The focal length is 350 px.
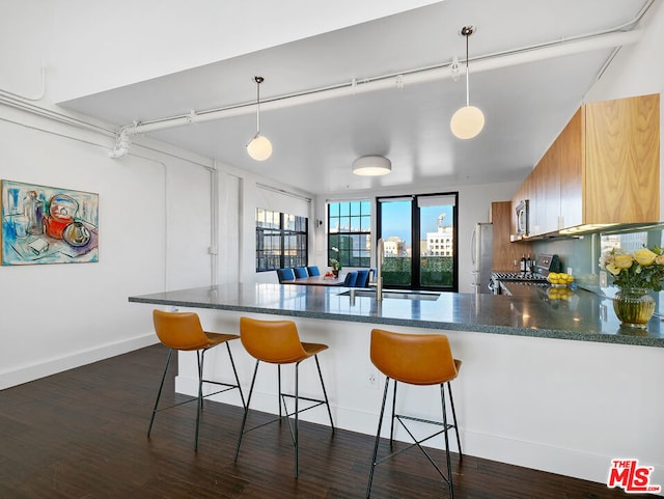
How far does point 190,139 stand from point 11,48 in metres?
1.88

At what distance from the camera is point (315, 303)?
249 cm

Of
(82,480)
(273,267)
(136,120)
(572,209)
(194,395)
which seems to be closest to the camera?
(82,480)

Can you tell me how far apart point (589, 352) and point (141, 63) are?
12.8ft

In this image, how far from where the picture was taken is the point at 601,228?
8.47 ft

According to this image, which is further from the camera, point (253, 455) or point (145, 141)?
point (145, 141)

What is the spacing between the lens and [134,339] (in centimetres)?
446

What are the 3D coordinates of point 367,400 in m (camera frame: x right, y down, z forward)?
(0.25, 1.07, 2.46)

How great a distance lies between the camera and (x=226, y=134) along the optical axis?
14.7 feet

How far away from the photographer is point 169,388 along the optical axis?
10.6ft

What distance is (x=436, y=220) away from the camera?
833 centimetres

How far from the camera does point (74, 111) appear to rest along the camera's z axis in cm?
372

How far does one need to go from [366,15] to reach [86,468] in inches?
127

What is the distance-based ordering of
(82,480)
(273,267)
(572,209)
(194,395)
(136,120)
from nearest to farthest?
(82,480) → (572,209) → (194,395) → (136,120) → (273,267)

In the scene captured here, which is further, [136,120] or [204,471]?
[136,120]

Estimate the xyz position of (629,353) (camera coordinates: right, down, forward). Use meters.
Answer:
(1.60, 0.56, 1.87)

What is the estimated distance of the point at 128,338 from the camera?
4.41 meters

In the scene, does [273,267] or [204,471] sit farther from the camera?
[273,267]

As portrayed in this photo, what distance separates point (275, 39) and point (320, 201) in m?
6.87

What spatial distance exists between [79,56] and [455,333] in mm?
4089

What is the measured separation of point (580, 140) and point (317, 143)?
324cm

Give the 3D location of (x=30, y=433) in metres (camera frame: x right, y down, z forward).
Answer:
(-2.11, 1.29, 2.45)

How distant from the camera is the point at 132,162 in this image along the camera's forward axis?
443 cm
